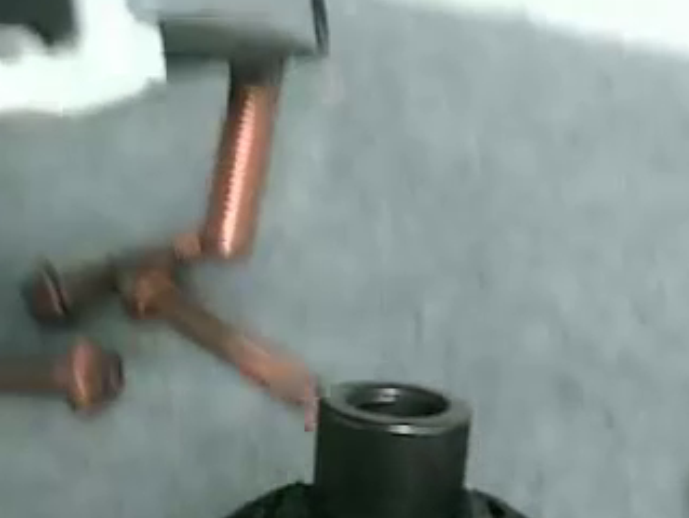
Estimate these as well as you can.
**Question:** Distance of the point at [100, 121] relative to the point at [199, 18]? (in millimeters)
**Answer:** about 282 millimeters

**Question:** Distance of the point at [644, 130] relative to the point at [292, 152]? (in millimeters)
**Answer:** about 138 millimeters

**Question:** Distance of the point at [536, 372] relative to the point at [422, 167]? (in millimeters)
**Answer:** about 116 millimeters

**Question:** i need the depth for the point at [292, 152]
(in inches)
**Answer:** about 15.1 inches

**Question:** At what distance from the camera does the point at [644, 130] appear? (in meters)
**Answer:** about 0.380 meters

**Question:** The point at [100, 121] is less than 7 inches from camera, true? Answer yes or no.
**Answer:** no

